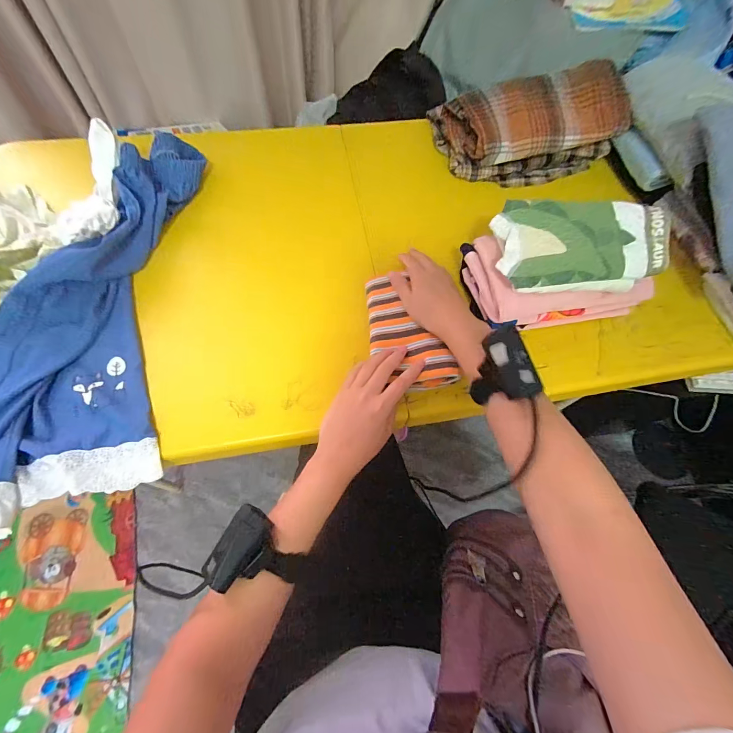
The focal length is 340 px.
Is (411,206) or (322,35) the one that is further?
(322,35)

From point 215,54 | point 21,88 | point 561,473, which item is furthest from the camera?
point 215,54

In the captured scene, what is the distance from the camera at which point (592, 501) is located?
276 millimetres

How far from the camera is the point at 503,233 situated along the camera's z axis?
424 millimetres

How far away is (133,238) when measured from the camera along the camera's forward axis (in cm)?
46.6

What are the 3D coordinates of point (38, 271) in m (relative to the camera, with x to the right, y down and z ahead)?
(-0.377, -0.109, 0.396)

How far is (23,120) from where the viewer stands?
0.826 m

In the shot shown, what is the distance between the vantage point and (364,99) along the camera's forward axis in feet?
2.640

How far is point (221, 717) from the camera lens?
26.9 cm

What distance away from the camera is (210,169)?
1.851 feet

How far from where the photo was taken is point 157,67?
91.7cm

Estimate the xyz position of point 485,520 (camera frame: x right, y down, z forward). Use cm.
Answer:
(15.9, 20.6, 46.1)

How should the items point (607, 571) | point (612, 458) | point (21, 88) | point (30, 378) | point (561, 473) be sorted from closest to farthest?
1. point (607, 571)
2. point (561, 473)
3. point (30, 378)
4. point (21, 88)
5. point (612, 458)

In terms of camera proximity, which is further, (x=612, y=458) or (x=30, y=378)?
(x=612, y=458)

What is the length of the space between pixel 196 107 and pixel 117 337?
37.36 inches

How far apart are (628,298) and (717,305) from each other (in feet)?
0.502

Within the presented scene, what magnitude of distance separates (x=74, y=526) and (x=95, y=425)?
0.862 m

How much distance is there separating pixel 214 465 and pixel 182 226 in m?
0.751

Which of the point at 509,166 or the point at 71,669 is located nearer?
the point at 509,166

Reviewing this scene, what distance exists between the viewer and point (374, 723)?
11.71 inches

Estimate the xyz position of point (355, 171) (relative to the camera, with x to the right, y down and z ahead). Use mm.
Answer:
(-19, -347, 614)

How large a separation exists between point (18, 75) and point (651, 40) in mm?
1325

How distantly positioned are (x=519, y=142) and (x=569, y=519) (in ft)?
1.878
